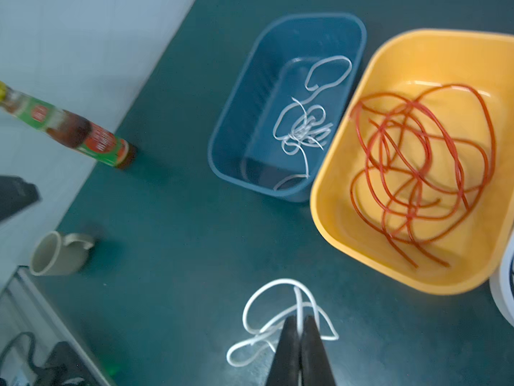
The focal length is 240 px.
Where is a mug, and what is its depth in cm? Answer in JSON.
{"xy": [61, 253], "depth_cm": 38.2}
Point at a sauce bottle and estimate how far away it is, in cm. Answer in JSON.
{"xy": [68, 127], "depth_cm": 37.5}
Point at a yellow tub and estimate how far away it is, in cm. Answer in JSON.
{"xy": [495, 62], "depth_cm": 26.2}
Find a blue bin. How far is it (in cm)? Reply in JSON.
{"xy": [303, 38], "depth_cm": 38.9}
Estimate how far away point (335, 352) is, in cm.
25.8
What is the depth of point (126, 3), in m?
0.495
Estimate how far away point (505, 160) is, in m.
0.241
